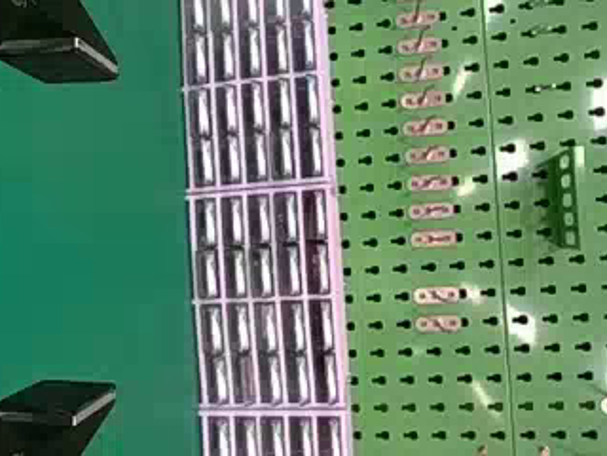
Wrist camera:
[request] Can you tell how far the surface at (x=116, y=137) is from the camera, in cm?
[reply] 47.9 cm
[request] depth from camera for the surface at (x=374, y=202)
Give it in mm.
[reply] 741 mm
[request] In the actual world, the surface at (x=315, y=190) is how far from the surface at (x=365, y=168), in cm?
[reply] 17.9 cm
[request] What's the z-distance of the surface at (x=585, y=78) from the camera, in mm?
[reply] 685 mm
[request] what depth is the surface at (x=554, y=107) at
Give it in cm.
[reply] 69.2 cm
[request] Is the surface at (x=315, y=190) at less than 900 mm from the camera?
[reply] yes
